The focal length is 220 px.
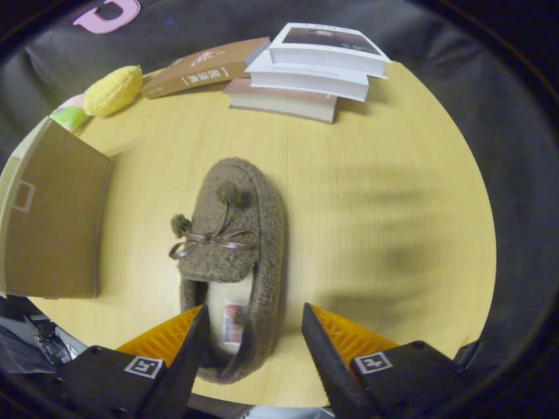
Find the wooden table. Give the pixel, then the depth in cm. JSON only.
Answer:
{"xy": [378, 199], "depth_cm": 23.5}

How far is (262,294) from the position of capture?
0.15m

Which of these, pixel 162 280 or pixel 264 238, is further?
pixel 162 280

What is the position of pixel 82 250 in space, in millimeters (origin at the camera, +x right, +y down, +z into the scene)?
(-285, 60, 211)

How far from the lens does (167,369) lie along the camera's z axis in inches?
2.18

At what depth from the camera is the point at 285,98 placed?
0.27m

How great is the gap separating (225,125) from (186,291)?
0.27 m

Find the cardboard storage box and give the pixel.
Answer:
(51,212)

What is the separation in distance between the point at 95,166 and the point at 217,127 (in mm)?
221

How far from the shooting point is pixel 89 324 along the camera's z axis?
0.19 metres

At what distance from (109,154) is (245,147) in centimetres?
29.5

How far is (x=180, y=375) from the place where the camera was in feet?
0.19

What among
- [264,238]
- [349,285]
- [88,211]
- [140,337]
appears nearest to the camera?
[140,337]

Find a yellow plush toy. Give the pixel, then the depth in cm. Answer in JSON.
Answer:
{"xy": [113, 90], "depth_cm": 30.8}

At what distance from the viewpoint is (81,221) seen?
0.22m

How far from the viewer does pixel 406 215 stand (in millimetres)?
224

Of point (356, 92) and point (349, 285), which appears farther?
point (356, 92)

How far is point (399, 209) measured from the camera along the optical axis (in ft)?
0.75

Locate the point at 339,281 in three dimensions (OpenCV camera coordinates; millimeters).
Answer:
(62, 82, 203)

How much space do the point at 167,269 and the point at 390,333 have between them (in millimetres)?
271

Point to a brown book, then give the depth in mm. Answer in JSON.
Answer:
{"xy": [206, 69], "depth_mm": 279}

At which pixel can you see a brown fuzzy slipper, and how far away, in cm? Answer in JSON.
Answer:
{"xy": [233, 245], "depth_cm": 15.1}
